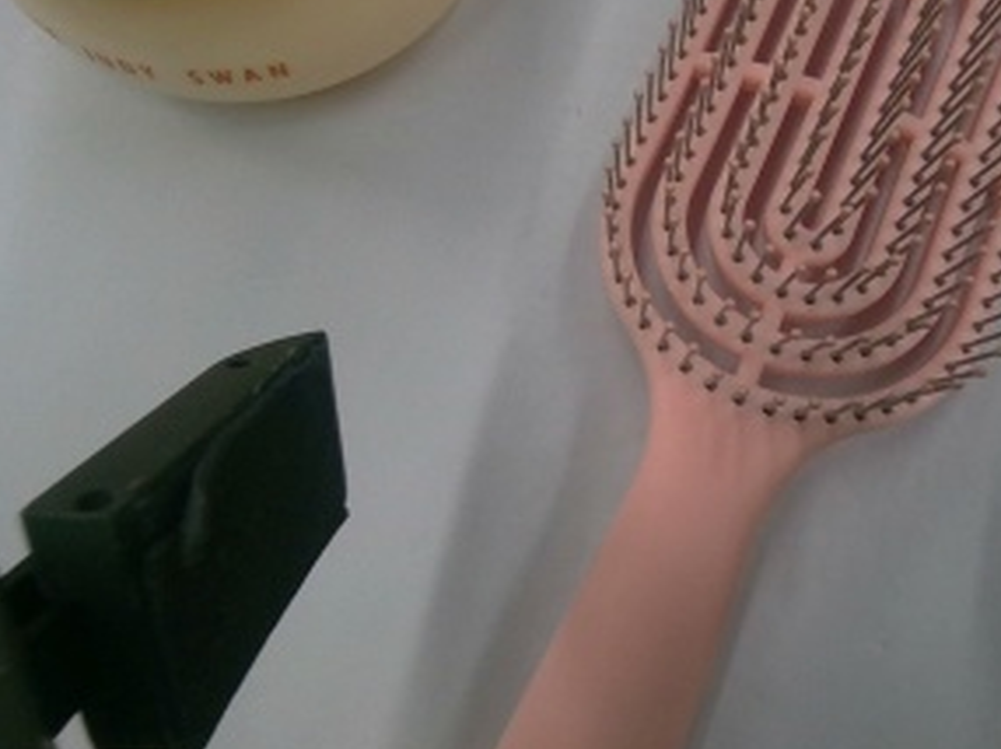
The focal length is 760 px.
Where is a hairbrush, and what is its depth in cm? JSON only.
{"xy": [848, 141], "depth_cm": 13.5}
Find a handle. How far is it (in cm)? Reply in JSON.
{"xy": [614, 698], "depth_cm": 10.9}
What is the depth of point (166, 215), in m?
0.152
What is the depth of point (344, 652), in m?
0.137
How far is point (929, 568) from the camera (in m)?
0.133
